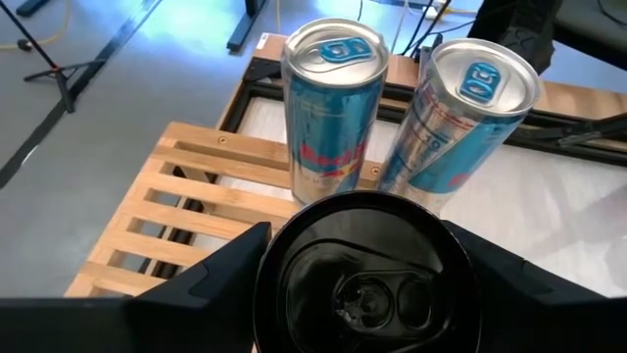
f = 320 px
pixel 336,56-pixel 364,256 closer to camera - pixel 364,256
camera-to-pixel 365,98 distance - 151 mm
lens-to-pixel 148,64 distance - 1831 mm
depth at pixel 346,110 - 152 mm
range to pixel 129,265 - 233 mm
